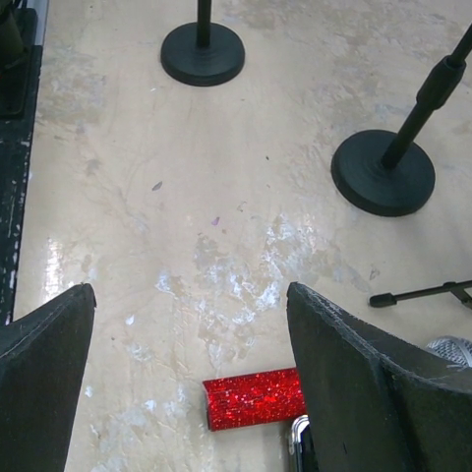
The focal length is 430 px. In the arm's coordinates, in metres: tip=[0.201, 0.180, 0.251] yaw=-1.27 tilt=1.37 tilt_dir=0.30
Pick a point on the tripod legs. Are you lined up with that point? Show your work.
Tripod legs: at (456, 287)
Going straight down, the gripper lands at: (185, 427)
Gap right in the picture ~ 0.223 m
Gap up in the picture ~ 0.098 m
Picture right, in the arm's axes = (cos(yaw), sin(yaw)) = (cos(-1.27), sin(-1.27)) = (0.296, -0.955)
Picture up, in the arm's axes = (-sin(yaw), cos(yaw)) = (0.955, 0.296)
Move = gap right * picture right + gap up * picture up = 0.223 * (0.296, -0.955) + 0.098 * (0.955, 0.296) = (0.160, -0.184) m
New position = tip + move = (0.201, 0.180) + (0.160, -0.184) = (0.361, -0.004) m
Length of the move = sqrt(0.160**2 + (-0.184)**2) = 0.244 m
Lined up (within 0.02 m)? 0.244 >= 0.02, so no
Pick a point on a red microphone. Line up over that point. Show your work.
Red microphone: at (254, 398)
Going straight down, the gripper lands at: (185, 427)
Gap right in the picture ~ 0.053 m
Gap up in the picture ~ 0.016 m
Picture right, in the arm's axes = (cos(yaw), sin(yaw)) = (cos(-1.27), sin(-1.27)) = (0.296, -0.955)
Picture up, in the arm's axes = (-sin(yaw), cos(yaw)) = (0.955, 0.296)
Move = gap right * picture right + gap up * picture up = 0.053 * (0.296, -0.955) + 0.016 * (0.955, 0.296) = (0.031, -0.046) m
New position = tip + move = (0.201, 0.180) + (0.031, -0.046) = (0.232, 0.134) m
Length of the move = sqrt(0.031**2 + (-0.046)**2) = 0.055 m
Lined up before the move (within 0.02 m)? 0.055 >= 0.02, so no
